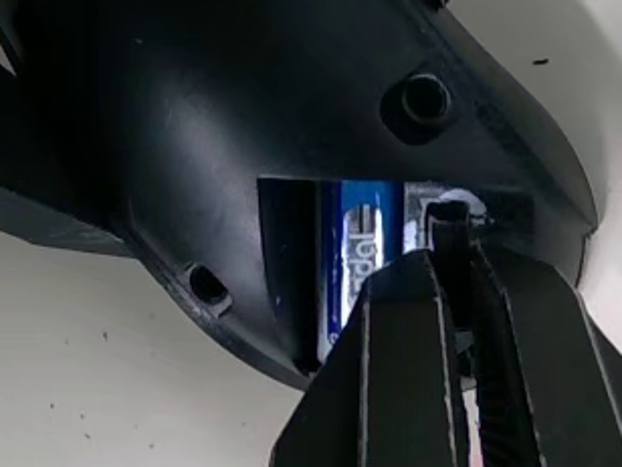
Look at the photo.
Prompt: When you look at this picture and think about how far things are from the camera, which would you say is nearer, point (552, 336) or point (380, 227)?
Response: Point (552, 336).

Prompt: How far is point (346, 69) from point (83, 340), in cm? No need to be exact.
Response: 8 centimeters.

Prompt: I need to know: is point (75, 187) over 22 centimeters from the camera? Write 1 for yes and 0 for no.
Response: 0

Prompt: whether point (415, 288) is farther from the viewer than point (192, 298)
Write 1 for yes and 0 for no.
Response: 0

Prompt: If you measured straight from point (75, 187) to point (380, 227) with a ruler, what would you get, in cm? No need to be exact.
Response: 5 centimeters.

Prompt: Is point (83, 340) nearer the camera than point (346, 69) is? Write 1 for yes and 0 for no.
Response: 0

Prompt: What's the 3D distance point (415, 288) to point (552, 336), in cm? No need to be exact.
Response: 2 centimeters.

